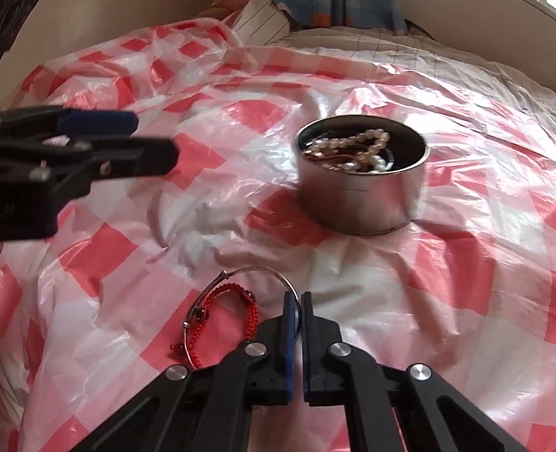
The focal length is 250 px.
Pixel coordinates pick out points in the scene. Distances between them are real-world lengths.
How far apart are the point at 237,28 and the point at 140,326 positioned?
687mm

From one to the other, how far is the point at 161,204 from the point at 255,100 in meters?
0.18

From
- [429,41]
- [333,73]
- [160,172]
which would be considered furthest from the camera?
[429,41]

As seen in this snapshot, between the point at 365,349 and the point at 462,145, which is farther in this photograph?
the point at 462,145

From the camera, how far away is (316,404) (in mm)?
63

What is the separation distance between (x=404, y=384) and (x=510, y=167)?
0.870 ft

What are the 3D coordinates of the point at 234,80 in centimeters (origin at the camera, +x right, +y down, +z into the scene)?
(-7.6, -23.8, 36.4)

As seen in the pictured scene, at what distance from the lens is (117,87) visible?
0.33 meters

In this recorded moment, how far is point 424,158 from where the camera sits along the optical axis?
135mm

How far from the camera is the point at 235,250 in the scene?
15.4cm

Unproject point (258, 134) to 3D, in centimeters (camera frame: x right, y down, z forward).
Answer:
(-2.1, -9.0, 24.0)

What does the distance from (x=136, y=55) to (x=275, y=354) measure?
0.54 metres

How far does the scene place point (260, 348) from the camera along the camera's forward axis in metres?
0.08

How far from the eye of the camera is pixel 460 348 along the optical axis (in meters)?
0.09

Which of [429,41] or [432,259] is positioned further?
[429,41]

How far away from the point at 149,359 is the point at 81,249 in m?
0.11

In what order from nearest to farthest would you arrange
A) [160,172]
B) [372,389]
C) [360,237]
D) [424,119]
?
1. [372,389]
2. [160,172]
3. [360,237]
4. [424,119]

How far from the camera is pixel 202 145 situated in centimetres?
21.3

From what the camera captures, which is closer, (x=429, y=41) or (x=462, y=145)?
(x=462, y=145)

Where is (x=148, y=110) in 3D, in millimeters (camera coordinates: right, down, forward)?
(-199, -176, 322)

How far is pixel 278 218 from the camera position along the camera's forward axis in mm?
172

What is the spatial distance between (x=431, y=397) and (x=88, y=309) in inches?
7.18

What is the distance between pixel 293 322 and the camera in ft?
0.31
